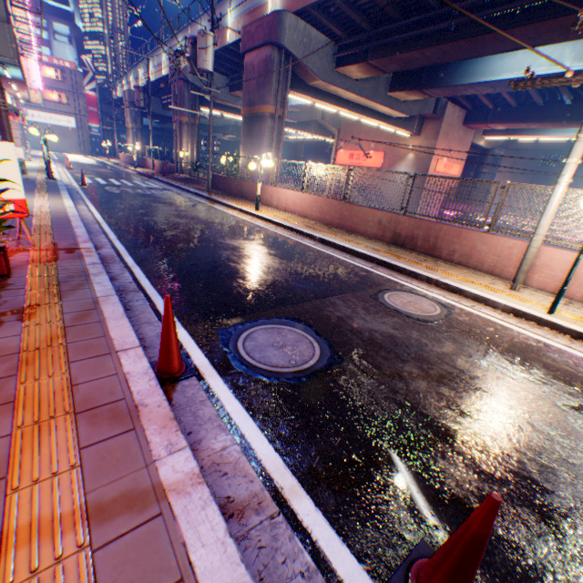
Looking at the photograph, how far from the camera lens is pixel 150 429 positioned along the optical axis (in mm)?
2113

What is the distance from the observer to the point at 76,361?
2670 millimetres

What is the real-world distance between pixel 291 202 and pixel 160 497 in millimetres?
13002

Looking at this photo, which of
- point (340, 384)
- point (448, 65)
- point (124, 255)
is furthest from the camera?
point (448, 65)

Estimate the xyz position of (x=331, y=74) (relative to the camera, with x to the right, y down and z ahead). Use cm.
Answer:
(239, -1311, 1759)

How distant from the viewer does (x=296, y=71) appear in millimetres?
17328

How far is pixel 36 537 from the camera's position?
57.1 inches

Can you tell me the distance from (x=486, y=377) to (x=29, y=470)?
4.46 m

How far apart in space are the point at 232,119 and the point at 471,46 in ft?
148

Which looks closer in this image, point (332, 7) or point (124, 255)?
point (124, 255)

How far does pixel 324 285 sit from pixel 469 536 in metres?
4.80

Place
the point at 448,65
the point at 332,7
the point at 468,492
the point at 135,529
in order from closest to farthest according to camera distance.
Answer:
the point at 135,529 → the point at 468,492 → the point at 332,7 → the point at 448,65

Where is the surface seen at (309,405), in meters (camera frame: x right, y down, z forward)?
(0.17, 1.11, 2.82)

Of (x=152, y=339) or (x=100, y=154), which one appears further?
(x=100, y=154)

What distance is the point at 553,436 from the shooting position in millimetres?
2865

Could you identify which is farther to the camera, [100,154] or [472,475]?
[100,154]

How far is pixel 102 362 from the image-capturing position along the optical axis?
2.71 m

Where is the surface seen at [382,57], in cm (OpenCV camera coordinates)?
(472, -1215, 1516)

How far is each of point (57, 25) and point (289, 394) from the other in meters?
93.4

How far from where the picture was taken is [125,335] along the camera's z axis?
313 centimetres

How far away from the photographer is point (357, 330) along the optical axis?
438cm

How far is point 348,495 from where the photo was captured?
6.81ft

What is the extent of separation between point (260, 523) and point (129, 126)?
53384mm
